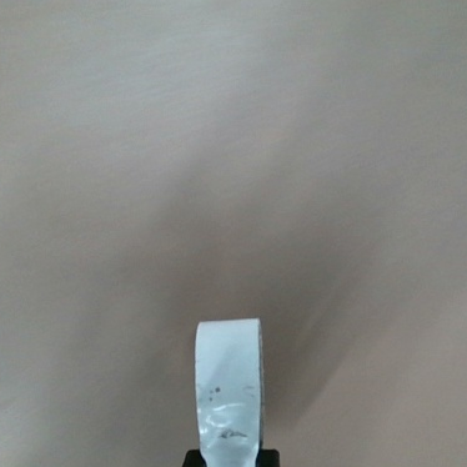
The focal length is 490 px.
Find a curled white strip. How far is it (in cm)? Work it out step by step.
Location: (229, 417)
Edge pixels: (199, 430), (261, 430)
Span in pixels = 261 - 199 = 62 px
Real span ~ 1.9 cm
Distance = focal length * real span / span in pixels = 490 * 1.9 / 62 = 15.0 cm
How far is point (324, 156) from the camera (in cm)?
16.8
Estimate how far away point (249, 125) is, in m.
0.162
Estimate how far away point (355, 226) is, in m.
0.176
